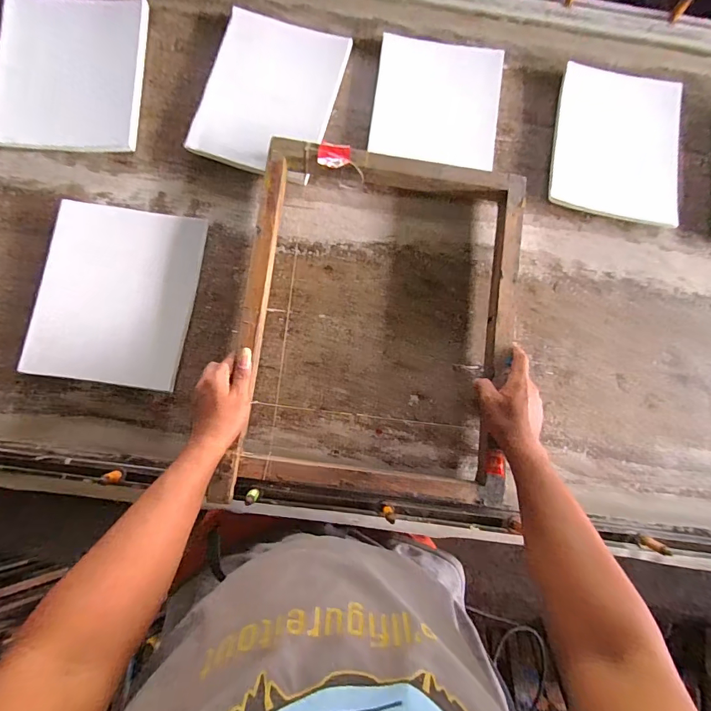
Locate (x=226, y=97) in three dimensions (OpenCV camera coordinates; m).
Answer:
(-0.208, -0.416, 0.646)

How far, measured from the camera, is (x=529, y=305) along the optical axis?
64.8 cm

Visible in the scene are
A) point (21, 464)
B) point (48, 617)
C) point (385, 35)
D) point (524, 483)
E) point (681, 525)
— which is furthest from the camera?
point (385, 35)

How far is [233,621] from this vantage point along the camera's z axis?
34.9 centimetres

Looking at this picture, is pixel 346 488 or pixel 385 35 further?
pixel 385 35

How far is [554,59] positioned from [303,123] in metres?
0.457

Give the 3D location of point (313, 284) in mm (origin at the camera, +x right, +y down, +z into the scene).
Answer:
(-66, -112, 631)

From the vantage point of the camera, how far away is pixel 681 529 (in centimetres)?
60.3

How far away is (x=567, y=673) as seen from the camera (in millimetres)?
363

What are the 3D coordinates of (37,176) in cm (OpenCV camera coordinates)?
(-49.0, -27.6, 62.0)

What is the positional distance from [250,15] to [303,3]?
0.105 metres

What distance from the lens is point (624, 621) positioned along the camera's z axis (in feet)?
1.152

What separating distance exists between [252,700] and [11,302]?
0.637 m

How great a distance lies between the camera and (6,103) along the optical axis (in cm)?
62.0

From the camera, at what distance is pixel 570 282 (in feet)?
2.158

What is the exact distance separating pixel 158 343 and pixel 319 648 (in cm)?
46.6

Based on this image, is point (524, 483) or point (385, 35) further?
point (385, 35)

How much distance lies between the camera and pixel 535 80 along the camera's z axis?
27.93 inches

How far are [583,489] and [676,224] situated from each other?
1.496ft

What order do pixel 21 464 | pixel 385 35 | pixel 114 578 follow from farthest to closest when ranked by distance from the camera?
pixel 385 35 → pixel 21 464 → pixel 114 578

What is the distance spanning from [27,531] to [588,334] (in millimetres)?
1547

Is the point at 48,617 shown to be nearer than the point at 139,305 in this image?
Yes

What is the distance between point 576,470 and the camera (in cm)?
61.4
